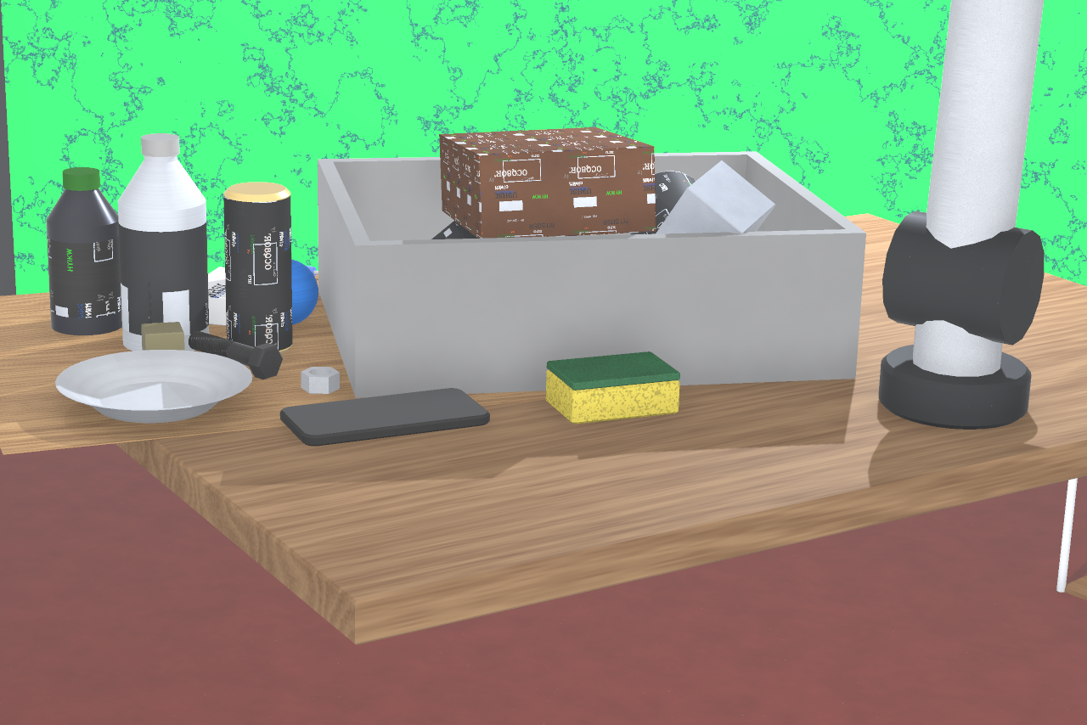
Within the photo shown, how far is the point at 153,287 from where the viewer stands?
1.695m

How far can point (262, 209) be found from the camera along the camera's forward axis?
167.1cm

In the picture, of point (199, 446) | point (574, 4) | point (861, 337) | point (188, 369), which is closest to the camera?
point (199, 446)

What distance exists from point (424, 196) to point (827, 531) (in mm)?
582

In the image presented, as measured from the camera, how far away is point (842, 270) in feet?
5.469

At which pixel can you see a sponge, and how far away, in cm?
(612,387), 158.1 cm

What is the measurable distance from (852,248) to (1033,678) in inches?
53.37

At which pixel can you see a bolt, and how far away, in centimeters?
(250, 356), 165.5 centimeters

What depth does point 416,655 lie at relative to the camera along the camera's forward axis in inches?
112.86

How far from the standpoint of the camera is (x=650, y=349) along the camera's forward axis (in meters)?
1.656

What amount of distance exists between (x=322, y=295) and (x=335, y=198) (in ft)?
0.526

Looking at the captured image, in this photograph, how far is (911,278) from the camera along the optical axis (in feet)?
5.203

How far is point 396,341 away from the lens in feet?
5.295

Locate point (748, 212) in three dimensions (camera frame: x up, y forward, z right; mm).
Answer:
(118, 1669, 161)

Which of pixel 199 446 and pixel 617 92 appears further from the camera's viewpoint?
pixel 617 92

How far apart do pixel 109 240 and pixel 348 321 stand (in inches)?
9.22

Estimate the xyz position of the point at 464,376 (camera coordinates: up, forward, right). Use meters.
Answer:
(-0.011, 1.633, -0.061)

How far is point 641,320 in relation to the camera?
1.647 metres

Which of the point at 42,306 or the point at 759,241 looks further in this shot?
the point at 42,306
